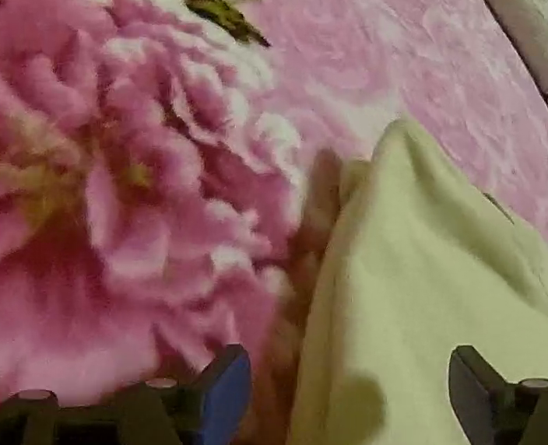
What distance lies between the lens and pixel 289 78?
0.274 metres

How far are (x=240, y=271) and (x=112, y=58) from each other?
0.089 metres

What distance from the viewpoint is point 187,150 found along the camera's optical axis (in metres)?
0.209

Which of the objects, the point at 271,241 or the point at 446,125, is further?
the point at 446,125

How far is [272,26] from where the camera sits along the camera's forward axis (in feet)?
0.922

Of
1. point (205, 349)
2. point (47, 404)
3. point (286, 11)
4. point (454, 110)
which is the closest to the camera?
point (47, 404)

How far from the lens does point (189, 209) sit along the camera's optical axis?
0.201 metres

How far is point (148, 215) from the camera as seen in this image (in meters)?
0.188

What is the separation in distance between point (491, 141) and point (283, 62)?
9.81 inches

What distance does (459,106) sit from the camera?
0.431m

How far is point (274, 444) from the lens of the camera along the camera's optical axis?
18.3 cm

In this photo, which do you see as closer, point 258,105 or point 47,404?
point 47,404

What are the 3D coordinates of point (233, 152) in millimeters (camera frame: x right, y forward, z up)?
(-16, 227, 27)

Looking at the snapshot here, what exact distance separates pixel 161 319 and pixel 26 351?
46 mm

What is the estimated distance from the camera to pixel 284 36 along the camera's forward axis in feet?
0.941

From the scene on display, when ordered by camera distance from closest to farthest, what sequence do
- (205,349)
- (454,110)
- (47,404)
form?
1. (47,404)
2. (205,349)
3. (454,110)

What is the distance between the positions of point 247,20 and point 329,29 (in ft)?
0.236

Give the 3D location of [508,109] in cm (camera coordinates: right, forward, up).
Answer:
(22.5, 52.5, 11.1)

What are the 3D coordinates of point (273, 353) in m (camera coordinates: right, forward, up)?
(-0.001, 0.203, -0.046)

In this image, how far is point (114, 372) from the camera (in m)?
0.160

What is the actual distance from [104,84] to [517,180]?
1.263ft

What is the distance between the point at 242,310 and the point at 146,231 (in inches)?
1.72

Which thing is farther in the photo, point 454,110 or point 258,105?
point 454,110
